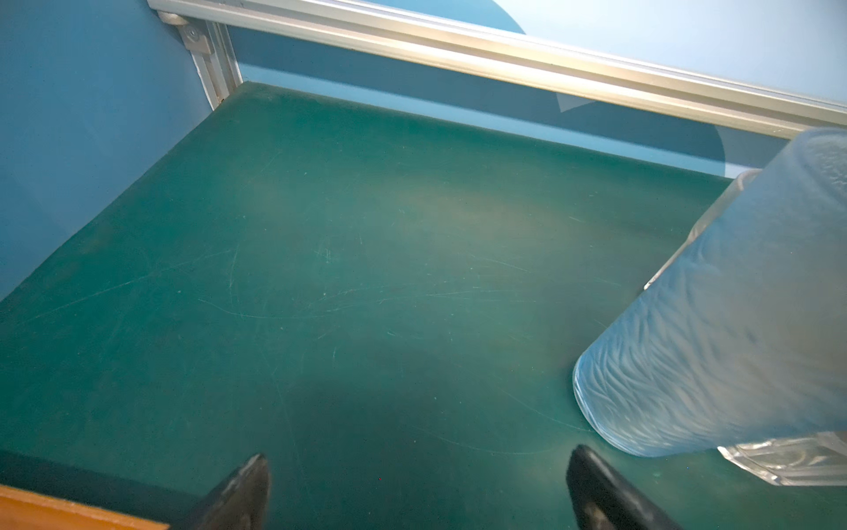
- how much to nudge the hand left or right for the tall frosted bluish tumbler
Use centimetres. Return JSON. Count left as positive.
- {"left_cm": -10.9}
- How far should the fingers shift up or down, in the wrist frame, to be in line with the tall frosted bluish tumbler in centimetres? Return JSON. Positive means down.
- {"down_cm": -1.8}
- tcp to the tall frosted bluish tumbler along the approach axis, how far
Use centimetres. Return JSON.
- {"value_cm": 2.2}
